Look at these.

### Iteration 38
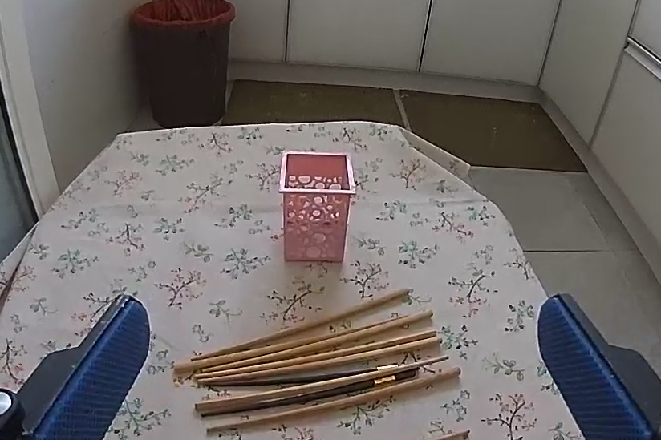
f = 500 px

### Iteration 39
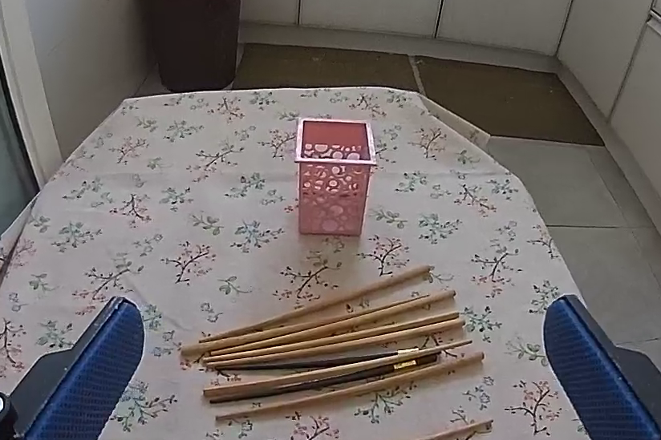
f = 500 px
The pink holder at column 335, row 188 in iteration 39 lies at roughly 48.8 cm from the camera.
